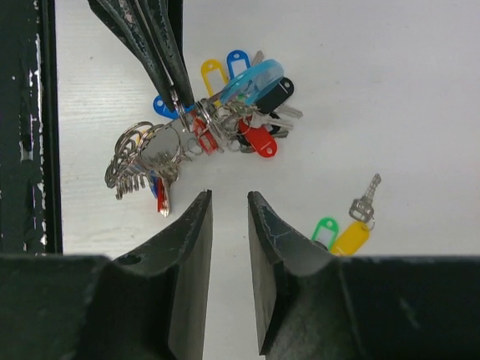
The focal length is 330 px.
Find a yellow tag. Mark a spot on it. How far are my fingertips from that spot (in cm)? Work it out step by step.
Where the fingertips would meet: pixel (230, 197), depth ≈ 14.9 cm
Yellow tag: pixel (356, 235), depth ≈ 32.7 cm
Forward = object depth - fingertip depth = 32.7 - 14.9 = 17.8 cm
Right of the fingertips ≈ 12.4 cm
Down from the fingertips ≈ 5.8 cm
Total distance = √(forward² + right² + down²) = √(17.8² + 12.4² + 5.8²) = 22.5 cm
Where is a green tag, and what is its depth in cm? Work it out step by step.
Position in the image: (326, 232)
Edges: (317, 227), (336, 237)
Apparent size = √((336 - 317)² + (237 - 227)²) = 21 px
True size ≈ 2.2 cm
Depth = focal length × true size / apparent size = 330 × 2.2 / 21 = 34.6 cm
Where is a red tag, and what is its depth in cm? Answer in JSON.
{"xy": [260, 138], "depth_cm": 31.8}
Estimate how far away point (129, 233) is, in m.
0.308
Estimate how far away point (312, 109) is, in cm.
33.4
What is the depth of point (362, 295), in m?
0.033
